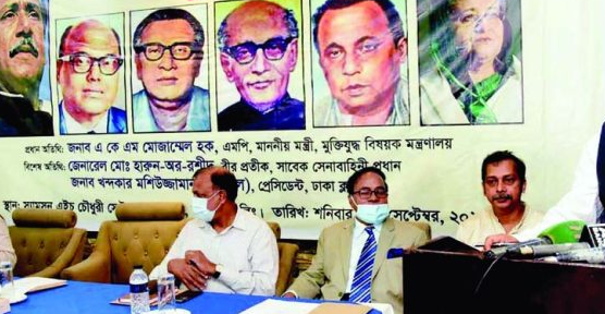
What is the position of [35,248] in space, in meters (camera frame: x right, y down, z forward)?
(-1.64, 0.56, 4.29)

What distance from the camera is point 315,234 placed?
157 inches

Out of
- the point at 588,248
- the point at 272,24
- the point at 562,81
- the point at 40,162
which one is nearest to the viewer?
the point at 588,248

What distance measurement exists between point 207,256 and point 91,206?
1599 mm

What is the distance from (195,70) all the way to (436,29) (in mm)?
1537

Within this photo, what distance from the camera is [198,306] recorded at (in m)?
2.54

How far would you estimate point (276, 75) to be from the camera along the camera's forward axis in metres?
3.99

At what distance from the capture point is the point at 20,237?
4362 millimetres

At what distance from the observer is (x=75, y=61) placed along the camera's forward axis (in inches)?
181

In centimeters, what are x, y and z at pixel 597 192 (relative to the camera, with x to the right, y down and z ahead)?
(90, 11, 199)

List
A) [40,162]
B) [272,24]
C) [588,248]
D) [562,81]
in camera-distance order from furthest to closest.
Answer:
[40,162] → [272,24] → [562,81] → [588,248]

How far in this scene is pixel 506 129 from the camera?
3464 millimetres

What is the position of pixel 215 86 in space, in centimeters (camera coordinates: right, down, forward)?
(-53, -43, 417)

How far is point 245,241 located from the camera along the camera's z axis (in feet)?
11.0

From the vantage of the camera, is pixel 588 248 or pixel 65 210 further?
pixel 65 210

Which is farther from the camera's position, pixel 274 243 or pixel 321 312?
pixel 274 243

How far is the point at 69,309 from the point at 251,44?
1.97 meters

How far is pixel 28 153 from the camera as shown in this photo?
4.82 metres

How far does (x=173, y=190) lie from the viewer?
4409 millimetres

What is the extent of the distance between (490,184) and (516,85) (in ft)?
1.95

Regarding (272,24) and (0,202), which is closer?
(272,24)

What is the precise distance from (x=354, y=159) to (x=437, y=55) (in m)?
0.76

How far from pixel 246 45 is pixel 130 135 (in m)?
1.03
